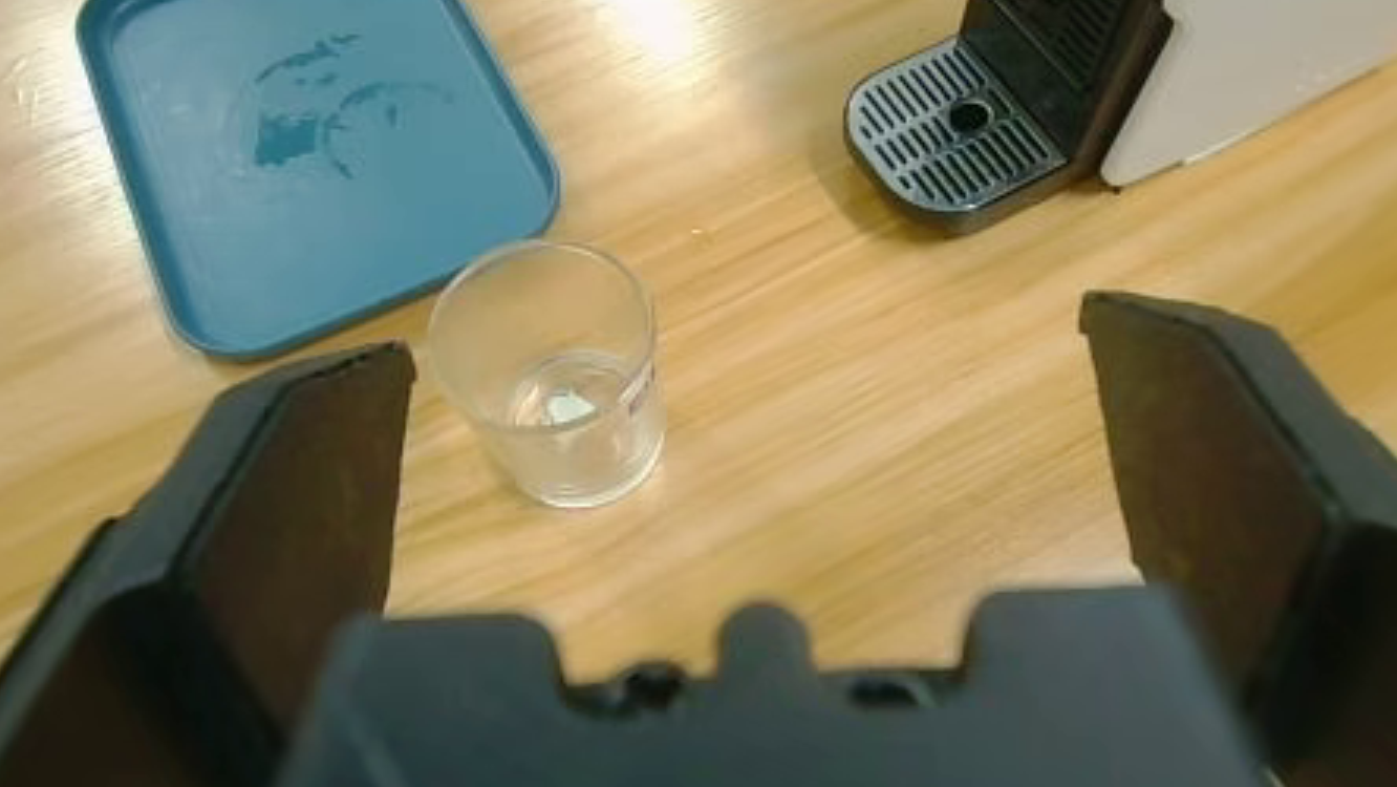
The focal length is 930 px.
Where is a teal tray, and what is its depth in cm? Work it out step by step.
Position in the image: (306, 114)
Opposite edges: (126, 195), (487, 45)
Size in pixels = √((487 − 126)² + (195 − 45)²) = 391 px
Physical size ≈ 17.4 cm
Distance = focal length × physical size ÷ size in pixels = 930 × 17.4 ÷ 391 = 41.4 cm
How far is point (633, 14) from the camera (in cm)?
46.5
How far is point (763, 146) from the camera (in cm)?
43.3
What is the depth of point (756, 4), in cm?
46.9
